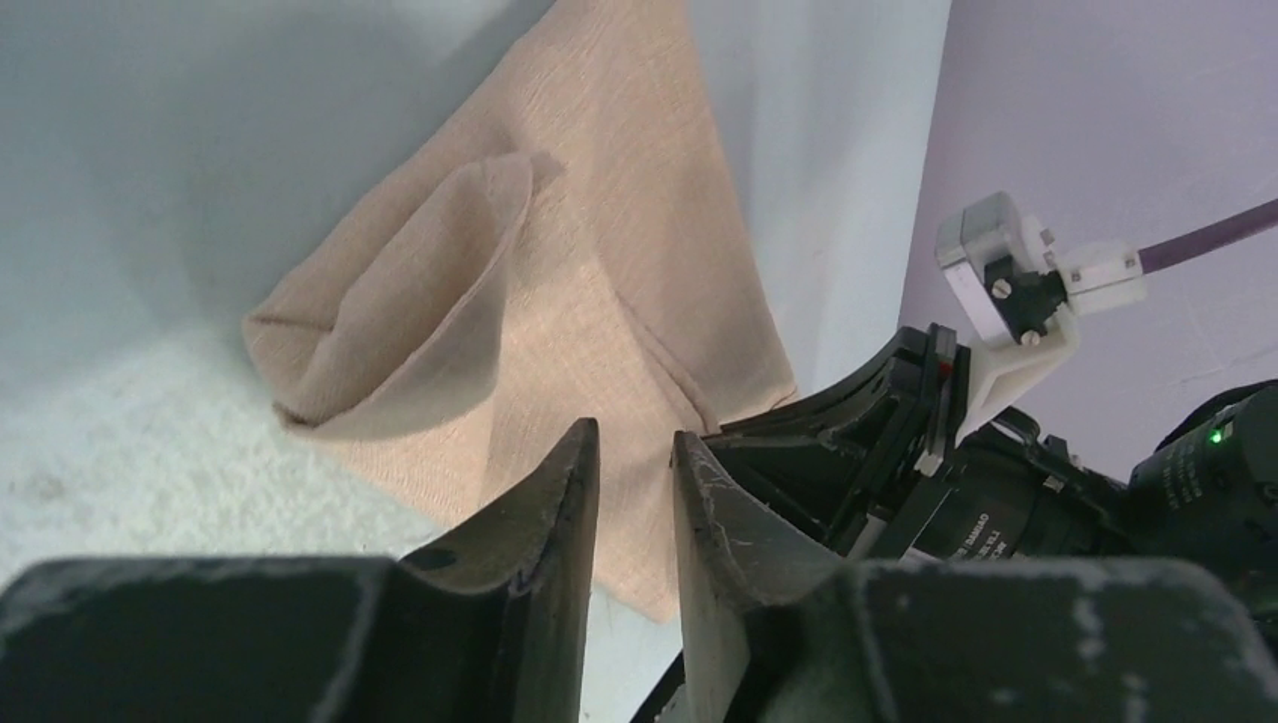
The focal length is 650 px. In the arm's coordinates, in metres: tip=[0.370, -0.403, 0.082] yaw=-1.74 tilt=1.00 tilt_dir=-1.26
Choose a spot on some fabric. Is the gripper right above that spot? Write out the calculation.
Fabric: at (440, 339)
Where the gripper would land: (444, 363)
Error right in the image ≈ -0.024 m
Error up in the image ≈ 0.026 m
Image right, in the arm's axes = (cos(yaw), sin(yaw)) = (cos(-1.74), sin(-1.74)) = (-0.168, -0.986)
Image up, in the arm's axes = (-sin(yaw), cos(yaw)) = (0.986, -0.168)
Move = error right * image right + error up * image up = -0.024 * (-0.168, -0.986) + 0.026 * (0.986, -0.168) = (0.030, 0.019) m
Target = tip + move = (0.370, -0.403) + (0.030, 0.019) = (0.400, -0.384) m
Length of the move = sqrt(0.030^2 + 0.019^2) = 0.036 m
Lined up (within 0.02 m)? 0.036 >= 0.02, so no
